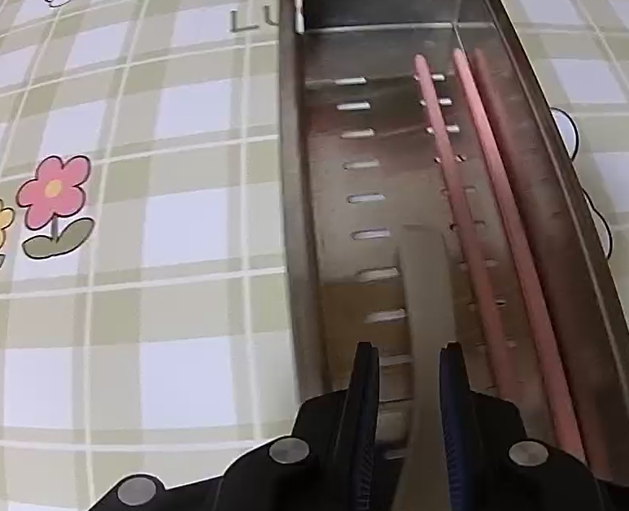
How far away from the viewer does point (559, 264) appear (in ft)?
0.502

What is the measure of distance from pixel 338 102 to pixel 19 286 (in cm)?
16.3

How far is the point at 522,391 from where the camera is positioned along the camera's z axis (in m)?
0.157

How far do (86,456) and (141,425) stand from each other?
2.6cm

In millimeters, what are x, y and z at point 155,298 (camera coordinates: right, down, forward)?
(-61, 16, 183)

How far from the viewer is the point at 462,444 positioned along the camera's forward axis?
0.081 metres

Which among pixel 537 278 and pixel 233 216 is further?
pixel 233 216

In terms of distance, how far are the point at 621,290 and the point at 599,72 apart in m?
0.124

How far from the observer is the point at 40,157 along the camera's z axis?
217 millimetres

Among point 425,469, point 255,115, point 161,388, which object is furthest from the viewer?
point 255,115

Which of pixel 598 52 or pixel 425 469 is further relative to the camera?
pixel 598 52

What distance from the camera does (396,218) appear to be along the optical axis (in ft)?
0.620

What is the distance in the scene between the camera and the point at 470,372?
162 millimetres

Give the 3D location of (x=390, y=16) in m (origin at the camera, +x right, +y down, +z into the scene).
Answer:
(0.035, -0.120, 0.230)

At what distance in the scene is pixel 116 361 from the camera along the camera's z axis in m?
0.174

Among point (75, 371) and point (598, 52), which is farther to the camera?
point (598, 52)

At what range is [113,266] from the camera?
7.49 inches

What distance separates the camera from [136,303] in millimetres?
183

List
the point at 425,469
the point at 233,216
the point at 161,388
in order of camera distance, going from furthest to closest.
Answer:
the point at 233,216 > the point at 161,388 > the point at 425,469

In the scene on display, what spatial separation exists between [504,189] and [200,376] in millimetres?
135

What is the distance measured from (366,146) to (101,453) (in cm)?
16.0

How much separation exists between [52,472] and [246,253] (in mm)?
116

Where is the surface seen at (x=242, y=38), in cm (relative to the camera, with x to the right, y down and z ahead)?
(-4.0, -10.9, 23.9)
